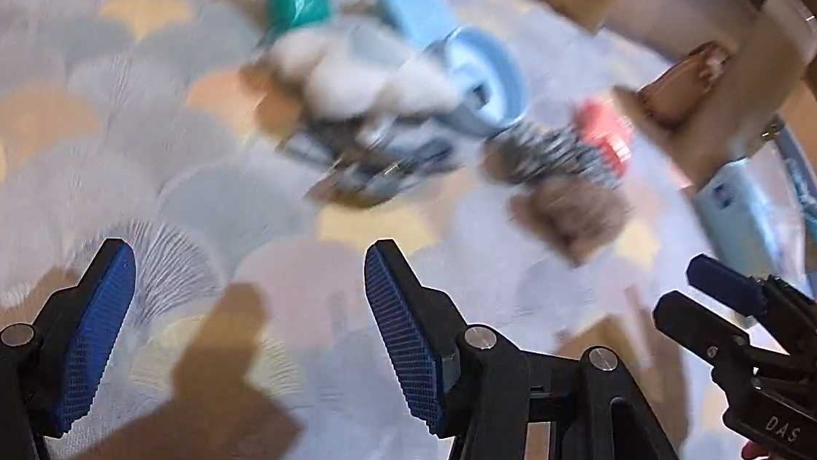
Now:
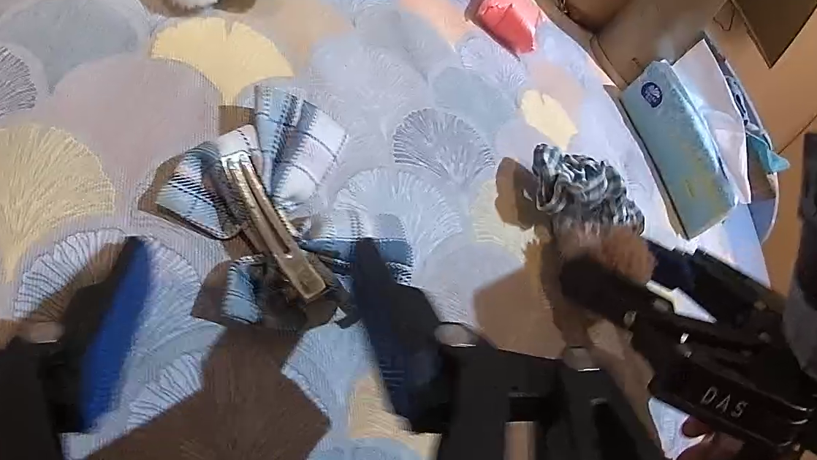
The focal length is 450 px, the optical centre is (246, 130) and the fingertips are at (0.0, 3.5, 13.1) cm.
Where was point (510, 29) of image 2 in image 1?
[606, 158]
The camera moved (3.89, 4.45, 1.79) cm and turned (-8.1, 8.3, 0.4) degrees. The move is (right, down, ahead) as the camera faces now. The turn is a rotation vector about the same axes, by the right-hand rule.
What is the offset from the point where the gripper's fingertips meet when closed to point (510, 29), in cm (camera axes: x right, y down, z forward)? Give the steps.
In image 1: (606, 158)
Lens distortion: too large to triangulate
Depth ≈ 23.7 cm
Right of the camera ≈ 16.2 cm
Down from the camera ≈ -6.2 cm
Offset = (right, down, depth) - fingertips = (16.2, -6.2, 23.7) - (0.0, 3.5, 13.1) = (16.2, -9.7, 10.6) cm
Would closing now pinch that exact spot? no
